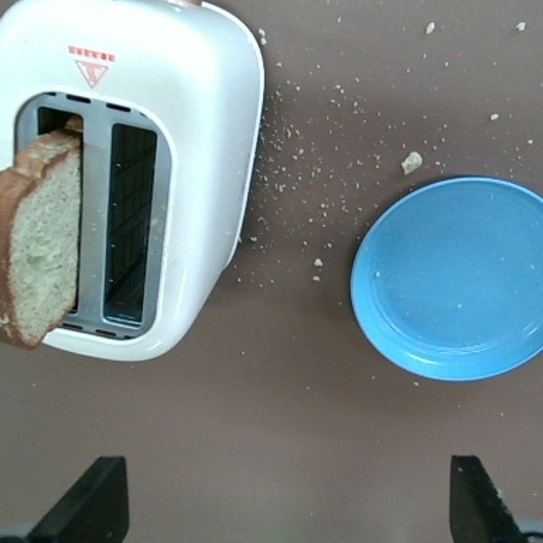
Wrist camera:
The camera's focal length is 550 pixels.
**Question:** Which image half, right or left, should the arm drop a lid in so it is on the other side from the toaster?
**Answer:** Right.

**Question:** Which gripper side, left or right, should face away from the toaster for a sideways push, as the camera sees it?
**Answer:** Right.

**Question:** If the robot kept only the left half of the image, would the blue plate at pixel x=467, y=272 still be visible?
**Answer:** No.

